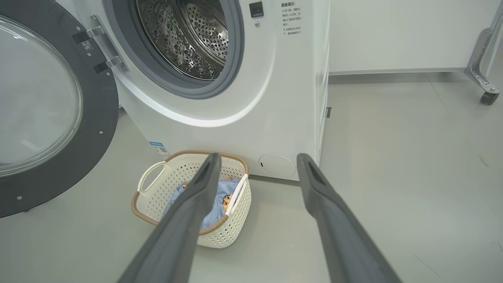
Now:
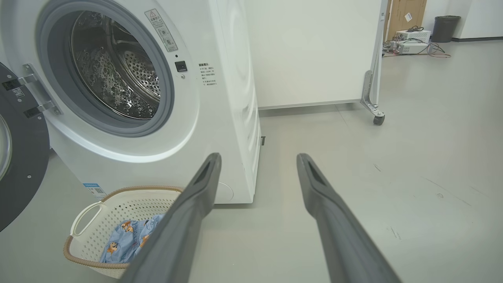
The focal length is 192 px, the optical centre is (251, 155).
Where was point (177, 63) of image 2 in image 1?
[251, 6]
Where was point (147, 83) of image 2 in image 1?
[209, 41]
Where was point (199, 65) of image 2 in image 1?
[281, 5]
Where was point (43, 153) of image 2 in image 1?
[113, 110]
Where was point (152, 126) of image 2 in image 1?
[216, 88]
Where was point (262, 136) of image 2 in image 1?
[328, 107]
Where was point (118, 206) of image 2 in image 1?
[180, 167]
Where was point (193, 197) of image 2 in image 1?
on the gripper
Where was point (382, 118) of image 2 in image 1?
[496, 95]
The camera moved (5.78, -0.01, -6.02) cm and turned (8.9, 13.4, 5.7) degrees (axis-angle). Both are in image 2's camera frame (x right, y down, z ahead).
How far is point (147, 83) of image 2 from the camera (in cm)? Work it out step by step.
In image 1: (209, 41)
Lens distortion: small
With the camera's turn undone = (209, 41) rotated by (-8.9, -13.4, -5.7) degrees = (154, 77)
Shift in x = 154 − 147 = 7 px, too small to triangulate
Estimated depth ≈ 70.1 cm
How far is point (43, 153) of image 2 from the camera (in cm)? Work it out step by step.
In image 1: (113, 110)
Lens distortion: too large to triangulate
Estimated depth ≈ 46.6 cm
